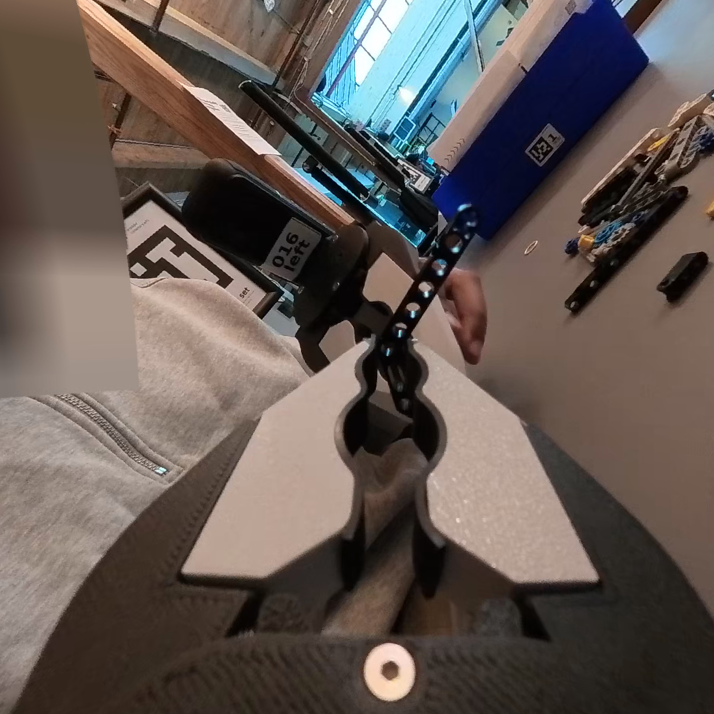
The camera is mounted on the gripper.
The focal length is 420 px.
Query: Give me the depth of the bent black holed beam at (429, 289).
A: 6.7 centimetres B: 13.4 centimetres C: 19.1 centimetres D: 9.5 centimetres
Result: B
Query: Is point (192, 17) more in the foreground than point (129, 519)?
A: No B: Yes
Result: A
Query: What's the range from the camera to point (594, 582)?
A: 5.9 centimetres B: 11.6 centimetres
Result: A
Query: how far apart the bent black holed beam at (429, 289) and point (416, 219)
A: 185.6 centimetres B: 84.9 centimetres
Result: A
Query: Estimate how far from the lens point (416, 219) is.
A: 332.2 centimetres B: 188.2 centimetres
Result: B
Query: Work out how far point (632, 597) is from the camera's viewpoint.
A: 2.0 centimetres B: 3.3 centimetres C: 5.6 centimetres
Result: C
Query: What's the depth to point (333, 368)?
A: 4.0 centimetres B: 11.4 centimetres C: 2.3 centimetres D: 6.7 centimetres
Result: B
